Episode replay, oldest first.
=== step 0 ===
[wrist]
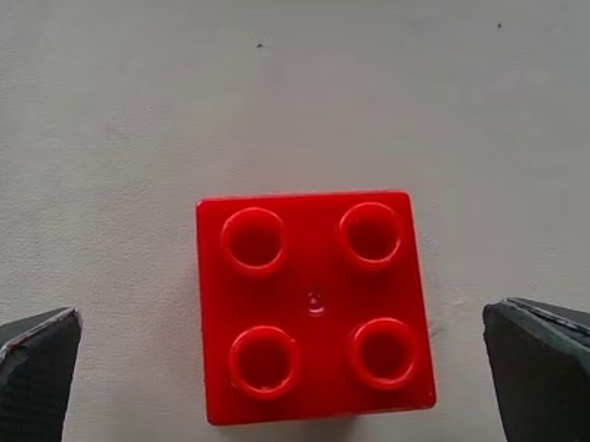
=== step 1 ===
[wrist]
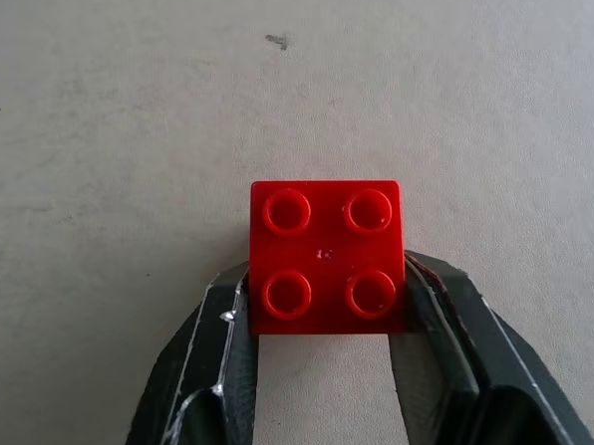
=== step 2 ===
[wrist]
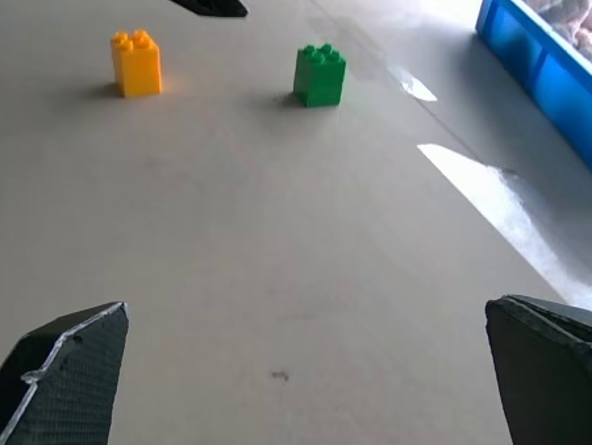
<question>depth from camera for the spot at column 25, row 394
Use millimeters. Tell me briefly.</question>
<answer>Depth: 61 mm.</answer>
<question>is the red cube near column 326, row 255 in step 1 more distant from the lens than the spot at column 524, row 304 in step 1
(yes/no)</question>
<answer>No</answer>
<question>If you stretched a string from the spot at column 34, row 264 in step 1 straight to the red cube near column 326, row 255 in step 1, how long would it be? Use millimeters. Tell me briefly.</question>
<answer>Somewhere around 81 mm.</answer>
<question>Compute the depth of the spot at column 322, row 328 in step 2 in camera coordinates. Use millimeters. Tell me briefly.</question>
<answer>Around 250 mm.</answer>
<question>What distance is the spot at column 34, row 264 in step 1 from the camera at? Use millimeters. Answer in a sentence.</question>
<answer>The spot at column 34, row 264 in step 1 sits about 104 mm away.</answer>
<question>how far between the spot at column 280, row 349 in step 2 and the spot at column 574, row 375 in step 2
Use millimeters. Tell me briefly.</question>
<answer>Best guess: 177 mm.</answer>
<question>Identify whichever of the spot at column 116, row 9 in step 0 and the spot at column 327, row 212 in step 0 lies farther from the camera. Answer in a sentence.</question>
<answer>The spot at column 116, row 9 in step 0 is the farther one.</answer>
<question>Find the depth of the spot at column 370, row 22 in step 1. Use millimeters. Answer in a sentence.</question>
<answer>It's 128 mm away.</answer>
